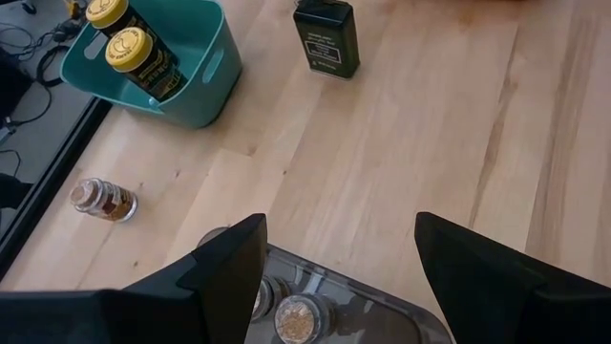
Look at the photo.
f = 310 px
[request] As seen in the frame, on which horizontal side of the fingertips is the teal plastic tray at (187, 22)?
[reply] left
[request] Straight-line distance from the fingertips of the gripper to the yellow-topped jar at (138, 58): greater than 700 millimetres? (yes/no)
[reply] no
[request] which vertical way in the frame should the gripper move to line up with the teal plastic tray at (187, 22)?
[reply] up
